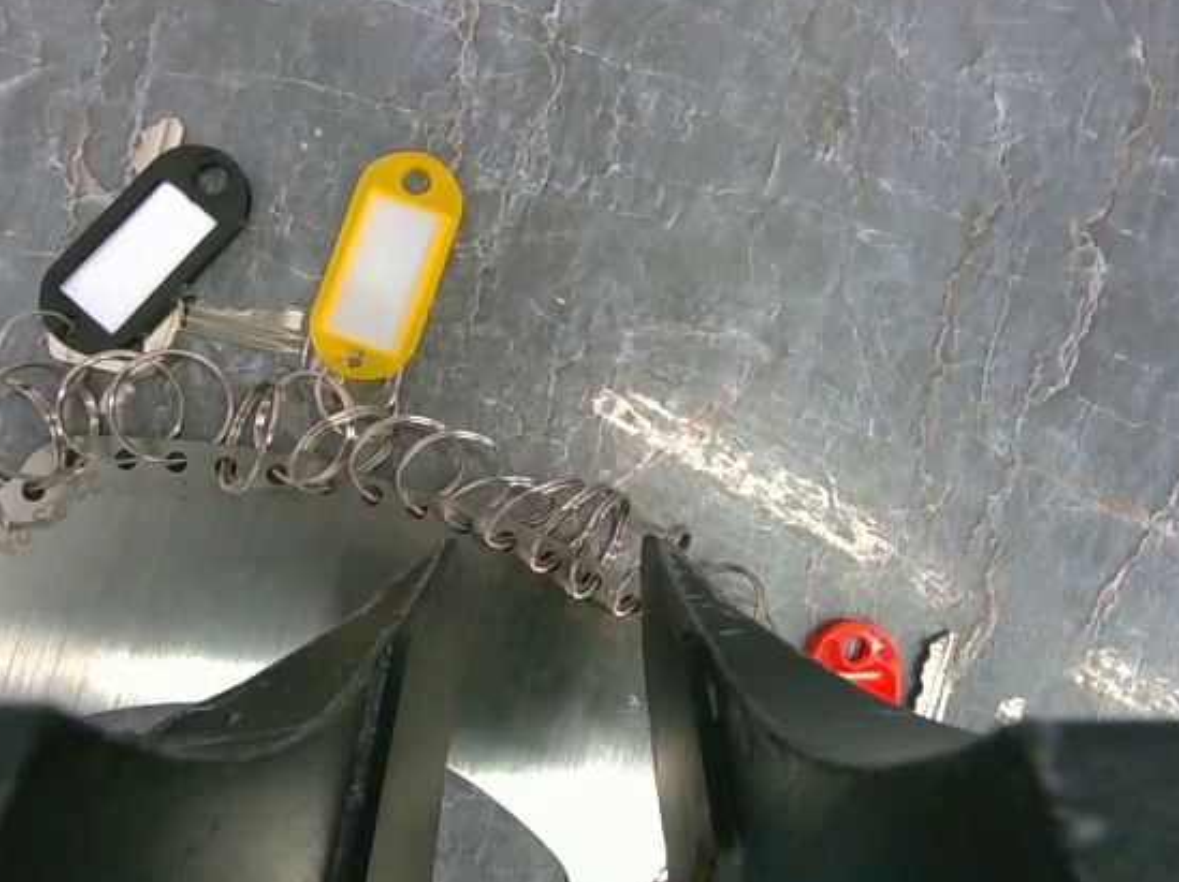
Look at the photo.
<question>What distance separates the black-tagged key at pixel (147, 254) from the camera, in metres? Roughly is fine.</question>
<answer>~0.16 m</answer>
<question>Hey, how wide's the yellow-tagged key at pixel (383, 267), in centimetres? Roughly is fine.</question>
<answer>~2 cm</answer>
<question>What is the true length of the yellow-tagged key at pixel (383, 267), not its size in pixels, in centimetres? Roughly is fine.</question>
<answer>~5 cm</answer>
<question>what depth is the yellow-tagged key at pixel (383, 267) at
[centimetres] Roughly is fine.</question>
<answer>~17 cm</answer>
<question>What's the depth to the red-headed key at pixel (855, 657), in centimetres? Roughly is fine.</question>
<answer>~18 cm</answer>
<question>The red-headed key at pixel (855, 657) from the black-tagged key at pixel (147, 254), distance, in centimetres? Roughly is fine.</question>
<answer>~17 cm</answer>
